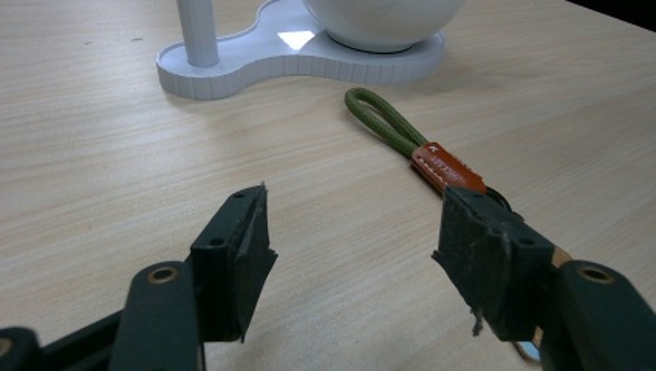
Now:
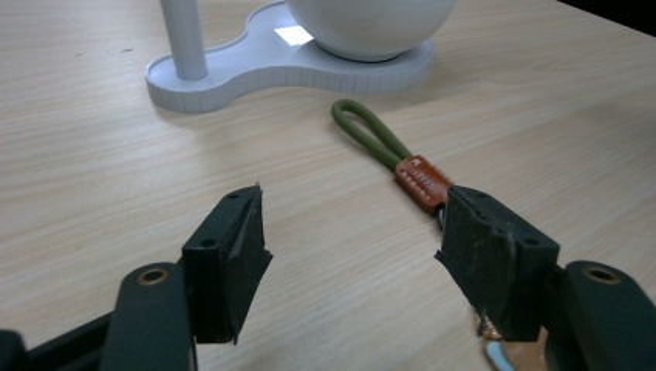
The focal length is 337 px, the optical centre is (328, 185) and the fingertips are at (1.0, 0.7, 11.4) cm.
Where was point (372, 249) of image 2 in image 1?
[390, 234]
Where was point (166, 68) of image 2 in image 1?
[177, 56]
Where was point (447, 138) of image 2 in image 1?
[462, 128]
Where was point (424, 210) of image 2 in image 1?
[443, 196]
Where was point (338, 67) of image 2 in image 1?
[350, 57]
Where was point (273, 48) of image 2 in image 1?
[284, 38]
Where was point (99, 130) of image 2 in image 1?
[109, 115]
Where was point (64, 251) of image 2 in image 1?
[74, 231]
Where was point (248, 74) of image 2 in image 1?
[260, 62]
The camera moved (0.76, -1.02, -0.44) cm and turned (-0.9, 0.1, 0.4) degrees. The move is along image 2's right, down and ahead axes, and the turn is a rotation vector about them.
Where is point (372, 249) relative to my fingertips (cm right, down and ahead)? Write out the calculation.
In image 1: (390, 234)
Lens distortion: small
Corrected for the turn = (390, 234) rotated by (0.9, -0.1, -0.4) degrees = (390, 228)
Shift in y = 228 - 249 = -21 px
Pixels from centre = 228 - 185 = 43 px
Depth = (focal length * move down - pixels from centre * move ahead) / shift = (337 * (-1.02) - 43 * (-0.44)) / (-21) = (-343.74 - (-18.92)) / (-21) = -324.82 / (-21) = 15.5 cm
Right of the camera = (x - centre x) * depth / focal length = (372 - 328) * 15.5 / 337 = 2.0 cm
Down from the camera = (y - centre y) * depth / focal length = (249 - 185) * 15.5 / 337 = 2.9 cm
Offset = (right, down, depth) - fingertips = (2.0, 2.9, 15.5) - (1.0, 0.7, 11.4) = (1.0, 2.2, 4.1) cm
Between the fingers? no
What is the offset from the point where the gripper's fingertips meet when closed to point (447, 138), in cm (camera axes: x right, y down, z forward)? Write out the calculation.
In image 1: (462, 128)
Lens distortion: small
Corrected for the turn = (462, 128) rotated by (0.9, -0.1, -0.4) degrees = (461, 122)
Shift in y = 122 - 138 = -16 px
Pixels from centre = 122 - 185 = -63 px
Depth = (focal length * move down - pixels from centre * move ahead) / shift = (337 * (-1.02) - (-63) * (-0.44)) / (-16) = (-343.74 - 27.72) / (-16) = -371.46 / (-16) = 23.2 cm
Right of the camera = (x - centre x) * depth / focal length = (447 - 328) * 23.2 / 337 = 8.2 cm
Down from the camera = (y - centre y) * depth / focal length = (138 - 185) * 23.2 / 337 = -3.2 cm
Offset = (right, down, depth) - fingertips = (8.2, -3.2, 23.2) - (1.0, 0.7, 11.4) = (7.2, -3.9, 11.8) cm
Between the fingers? no
